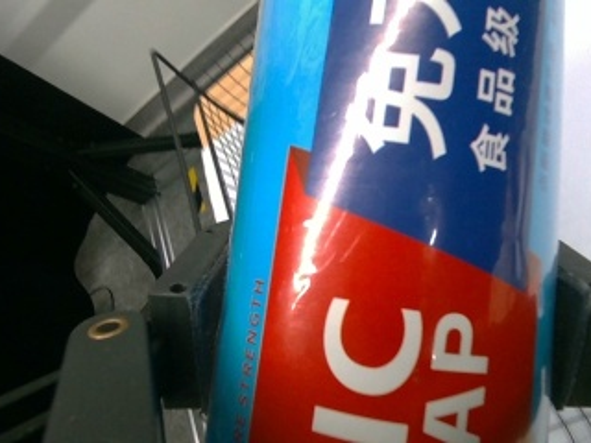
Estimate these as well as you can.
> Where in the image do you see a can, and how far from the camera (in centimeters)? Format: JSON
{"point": [398, 213], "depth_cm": 6}
